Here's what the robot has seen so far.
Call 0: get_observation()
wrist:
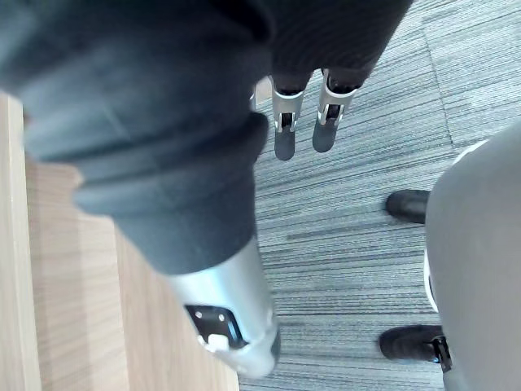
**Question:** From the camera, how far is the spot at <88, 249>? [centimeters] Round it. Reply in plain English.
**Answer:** Its depth is about 73 cm.

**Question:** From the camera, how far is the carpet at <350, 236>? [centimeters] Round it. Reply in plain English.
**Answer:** 56 cm or so.

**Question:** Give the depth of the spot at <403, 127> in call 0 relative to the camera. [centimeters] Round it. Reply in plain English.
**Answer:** Looks like 52 cm.

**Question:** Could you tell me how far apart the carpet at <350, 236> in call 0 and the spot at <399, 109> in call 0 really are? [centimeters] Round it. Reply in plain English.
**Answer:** It comes to 29 cm.

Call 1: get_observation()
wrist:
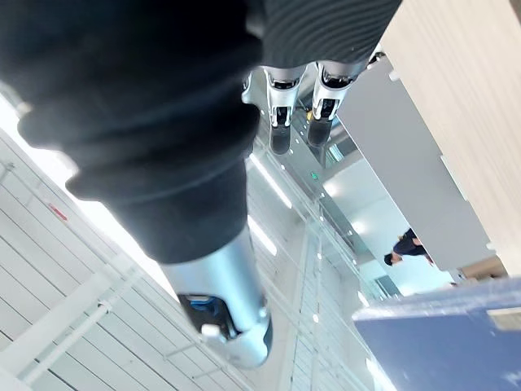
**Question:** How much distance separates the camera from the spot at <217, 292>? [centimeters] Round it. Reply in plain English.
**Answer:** I'd estimate 7 cm.

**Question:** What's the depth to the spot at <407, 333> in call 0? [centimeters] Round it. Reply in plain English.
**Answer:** It's about 51 cm away.

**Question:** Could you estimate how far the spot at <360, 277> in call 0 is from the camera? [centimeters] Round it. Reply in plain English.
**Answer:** Its depth is about 55 cm.

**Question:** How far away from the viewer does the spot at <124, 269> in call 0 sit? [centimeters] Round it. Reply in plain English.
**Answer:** 78 cm or so.

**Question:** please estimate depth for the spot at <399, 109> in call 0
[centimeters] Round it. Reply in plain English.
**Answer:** It's 53 cm away.

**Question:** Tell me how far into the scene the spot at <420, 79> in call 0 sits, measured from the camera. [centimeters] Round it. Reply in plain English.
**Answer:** About 51 cm from the camera.

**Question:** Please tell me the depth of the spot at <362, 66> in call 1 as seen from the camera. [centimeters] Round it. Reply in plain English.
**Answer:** The depth is 10 cm.

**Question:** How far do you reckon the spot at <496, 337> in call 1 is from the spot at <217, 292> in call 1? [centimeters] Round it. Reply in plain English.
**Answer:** It comes to 23 cm.

